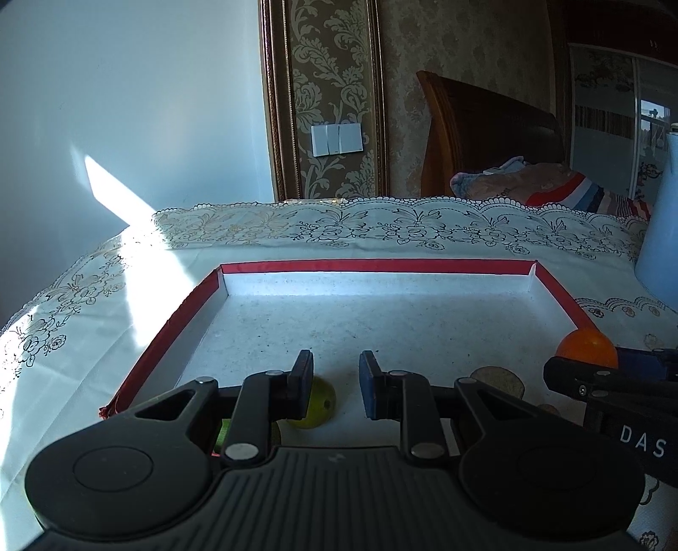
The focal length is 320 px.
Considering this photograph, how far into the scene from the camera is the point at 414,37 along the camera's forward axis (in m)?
0.914

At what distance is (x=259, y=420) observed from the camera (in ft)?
0.242

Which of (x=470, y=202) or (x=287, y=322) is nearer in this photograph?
(x=287, y=322)

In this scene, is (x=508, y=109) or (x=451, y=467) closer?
(x=451, y=467)

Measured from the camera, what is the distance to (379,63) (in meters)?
0.829

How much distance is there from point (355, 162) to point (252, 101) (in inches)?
14.44

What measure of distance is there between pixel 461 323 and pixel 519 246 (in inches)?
8.12

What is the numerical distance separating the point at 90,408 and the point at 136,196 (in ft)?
2.185

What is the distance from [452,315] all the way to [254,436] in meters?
0.226

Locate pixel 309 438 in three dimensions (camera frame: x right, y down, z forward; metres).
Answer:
(-0.015, 0.090, 0.167)

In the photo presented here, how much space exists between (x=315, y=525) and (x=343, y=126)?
0.943 metres

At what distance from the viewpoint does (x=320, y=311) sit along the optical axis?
0.276 m

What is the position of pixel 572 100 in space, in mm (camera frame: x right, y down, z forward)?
(2443, -1870, 2162)

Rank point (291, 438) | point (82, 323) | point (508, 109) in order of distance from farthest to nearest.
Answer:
1. point (508, 109)
2. point (82, 323)
3. point (291, 438)

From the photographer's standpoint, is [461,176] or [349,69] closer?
[349,69]

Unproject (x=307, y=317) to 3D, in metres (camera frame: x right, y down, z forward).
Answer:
(-0.024, 0.030, 0.269)

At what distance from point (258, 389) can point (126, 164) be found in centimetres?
79.2

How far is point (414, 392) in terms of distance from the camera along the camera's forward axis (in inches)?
3.47

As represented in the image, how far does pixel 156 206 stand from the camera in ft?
2.340

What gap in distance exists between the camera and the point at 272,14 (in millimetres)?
582

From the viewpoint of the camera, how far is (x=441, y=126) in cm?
102.0

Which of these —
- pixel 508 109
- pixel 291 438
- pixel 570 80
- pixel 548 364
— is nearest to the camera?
pixel 548 364

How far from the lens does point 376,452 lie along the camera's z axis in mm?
60
